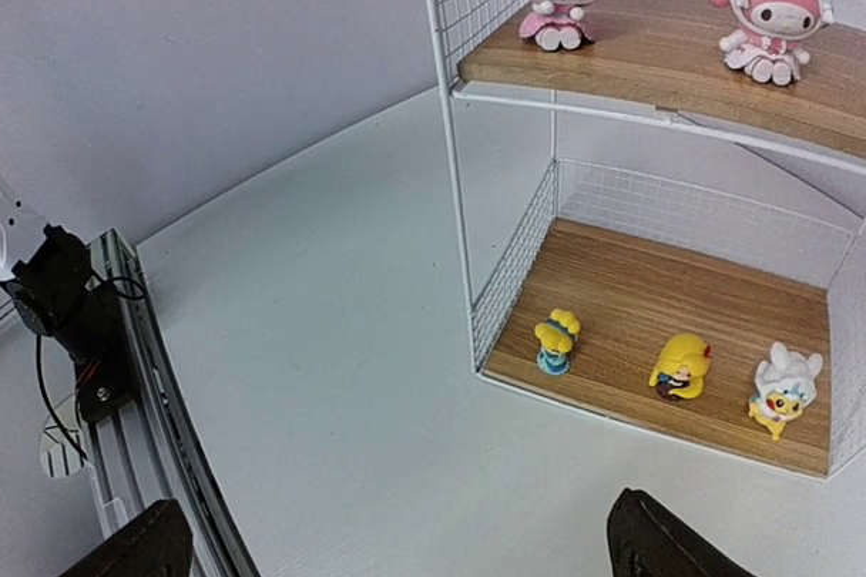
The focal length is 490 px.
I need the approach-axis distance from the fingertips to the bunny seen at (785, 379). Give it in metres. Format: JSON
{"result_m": 0.127}
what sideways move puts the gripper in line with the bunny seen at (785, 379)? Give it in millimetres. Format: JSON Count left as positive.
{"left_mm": -249}
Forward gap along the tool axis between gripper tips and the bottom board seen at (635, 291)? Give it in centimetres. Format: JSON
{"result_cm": 28.6}
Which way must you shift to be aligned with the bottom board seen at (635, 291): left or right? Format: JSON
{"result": "right"}
